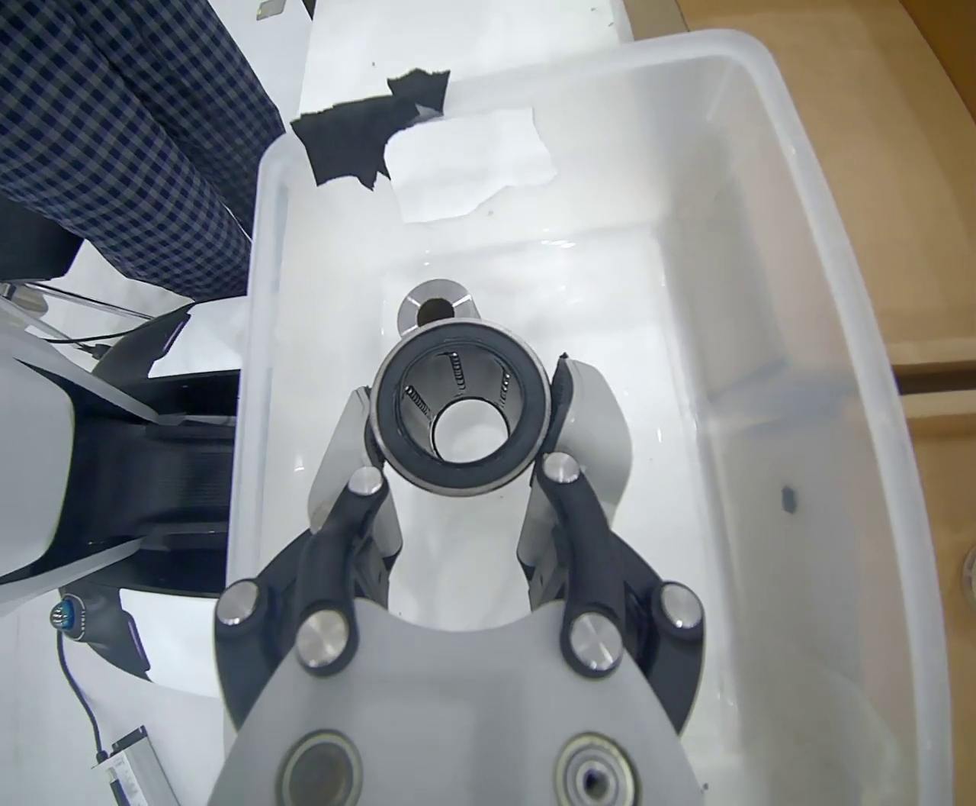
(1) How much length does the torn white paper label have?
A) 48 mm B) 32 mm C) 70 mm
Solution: C) 70 mm
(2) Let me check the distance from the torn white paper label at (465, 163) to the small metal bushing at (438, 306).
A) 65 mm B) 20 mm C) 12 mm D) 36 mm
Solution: A) 65 mm
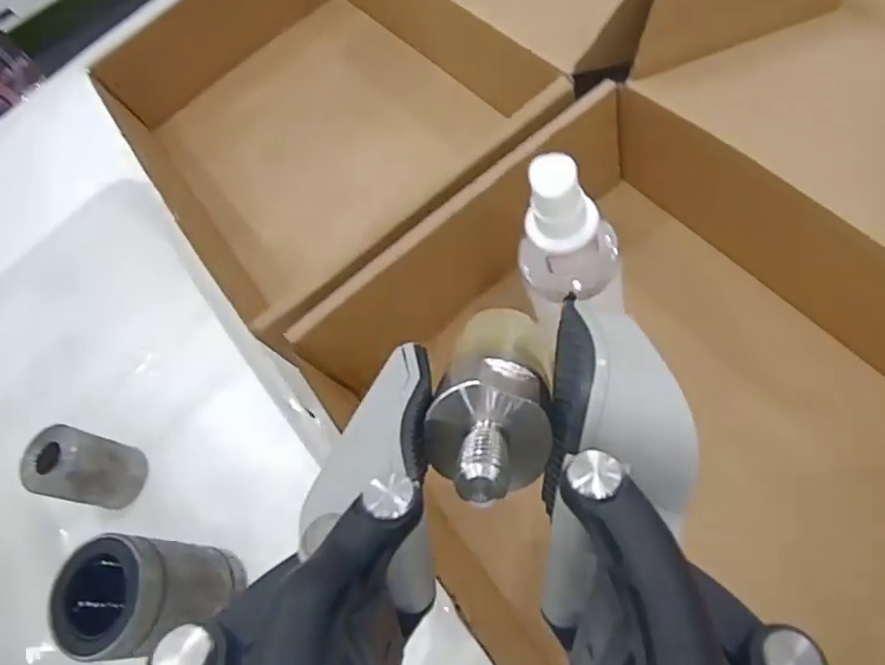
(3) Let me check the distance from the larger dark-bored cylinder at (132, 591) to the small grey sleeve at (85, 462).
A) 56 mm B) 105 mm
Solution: B) 105 mm
